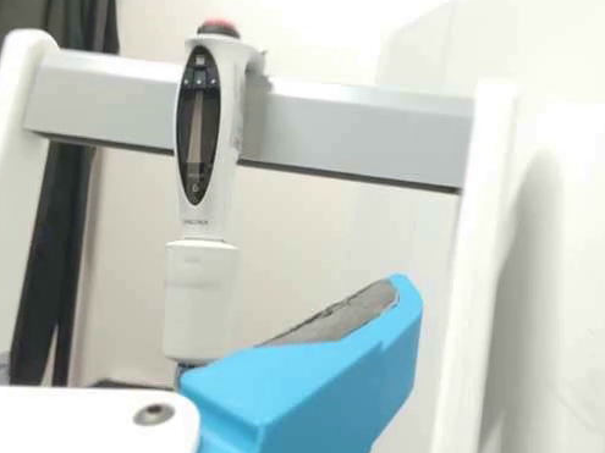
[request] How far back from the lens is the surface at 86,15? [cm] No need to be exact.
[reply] ~112 cm.
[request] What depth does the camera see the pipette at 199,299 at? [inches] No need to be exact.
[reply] ~10 in.
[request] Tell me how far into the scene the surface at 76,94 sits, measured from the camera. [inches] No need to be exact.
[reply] ~12 in.
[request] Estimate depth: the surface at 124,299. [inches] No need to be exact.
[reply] ~45 in.
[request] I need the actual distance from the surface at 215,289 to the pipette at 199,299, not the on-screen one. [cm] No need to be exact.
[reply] ~1 cm.
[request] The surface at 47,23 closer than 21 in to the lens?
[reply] No.
